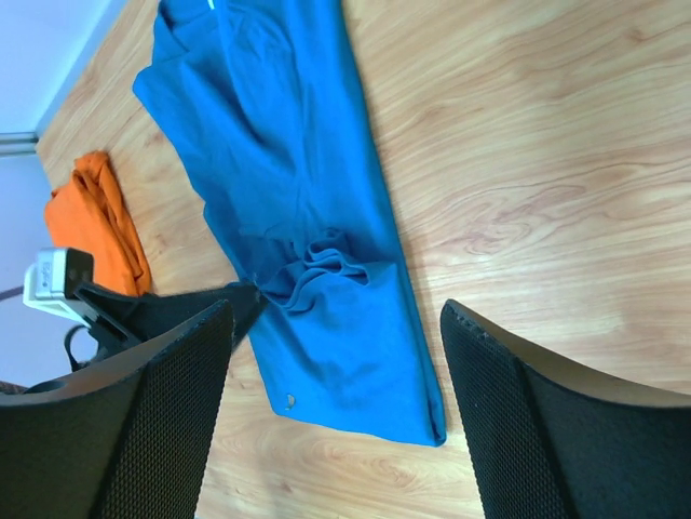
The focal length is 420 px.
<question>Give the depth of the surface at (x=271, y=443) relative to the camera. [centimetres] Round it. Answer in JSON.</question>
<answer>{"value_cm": 52}</answer>
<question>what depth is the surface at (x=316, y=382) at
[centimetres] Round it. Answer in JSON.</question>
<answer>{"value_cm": 38}</answer>
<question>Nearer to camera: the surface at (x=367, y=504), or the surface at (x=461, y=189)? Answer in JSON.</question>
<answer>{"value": "surface at (x=461, y=189)"}</answer>
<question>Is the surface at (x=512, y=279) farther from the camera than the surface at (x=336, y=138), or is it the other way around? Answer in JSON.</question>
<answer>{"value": "surface at (x=336, y=138)"}</answer>
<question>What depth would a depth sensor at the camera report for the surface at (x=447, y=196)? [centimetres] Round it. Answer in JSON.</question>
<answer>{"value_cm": 29}</answer>
